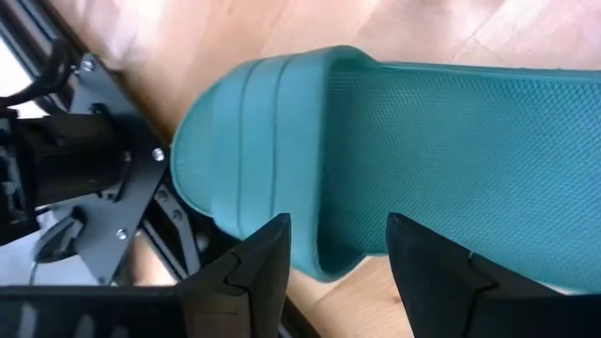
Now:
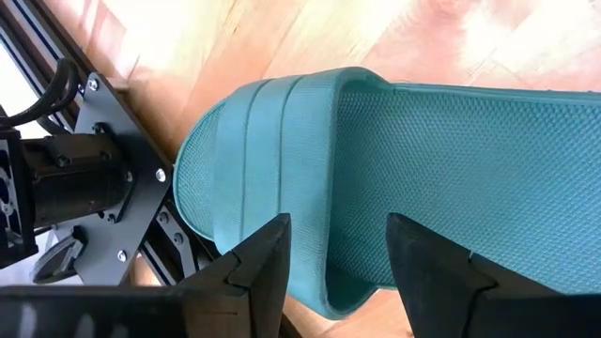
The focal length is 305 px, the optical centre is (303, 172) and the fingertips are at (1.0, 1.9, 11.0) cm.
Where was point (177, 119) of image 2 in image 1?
[174, 98]
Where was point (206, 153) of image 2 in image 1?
[202, 133]
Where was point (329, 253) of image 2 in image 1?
[320, 224]
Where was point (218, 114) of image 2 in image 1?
[213, 94]
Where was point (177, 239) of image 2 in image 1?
[175, 216]
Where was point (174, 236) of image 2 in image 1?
[172, 213]
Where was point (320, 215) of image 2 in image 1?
[313, 193]
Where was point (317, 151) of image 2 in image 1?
[310, 132]
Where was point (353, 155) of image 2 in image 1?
[344, 133]
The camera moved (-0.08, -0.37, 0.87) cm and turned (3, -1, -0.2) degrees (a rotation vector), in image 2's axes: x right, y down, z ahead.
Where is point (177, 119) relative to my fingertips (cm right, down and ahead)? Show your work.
In image 1: (174, 98)
Lens distortion: small
Without the rotation = (174, 98) rotated by (-3, 1, 0.2) degrees = (182, 115)
Disparity in x = 182 - 177 = 5 px, too small to triangulate
Depth by eye ≈ 24.3 cm
Right of the camera = (x - centre x) * depth / focal length = (177 - 303) * 24.3 / 305 = -10.0 cm
Down from the camera = (y - centre y) * depth / focal length = (119 - 172) * 24.3 / 305 = -4.2 cm
Offset = (right, down, depth) - fingertips = (-10.0, -4.2, 24.3) - (1.0, 1.9, 11.0) = (-11.0, -6.1, 13.3) cm
Is that point where the fingertips would close? no
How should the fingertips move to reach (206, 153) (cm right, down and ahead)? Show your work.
In image 1: (202, 133)
Lens distortion: small
Without the rotation = (202, 133) rotated by (-3, 1, 0.2) degrees = (208, 149)
Disparity in y = 149 - 153 = -4 px, too small to triangulate
Depth by eye ≈ 17.3 cm
Right of the camera = (x - centre x) * depth / focal length = (206 - 303) * 17.3 / 305 = -5.5 cm
Down from the camera = (y - centre y) * depth / focal length = (153 - 172) * 17.3 / 305 = -1.1 cm
Offset = (right, down, depth) - fingertips = (-5.5, -1.1, 17.3) - (1.0, 1.9, 11.0) = (-6.5, -3.0, 6.3) cm
Is that point where the fingertips would close? no
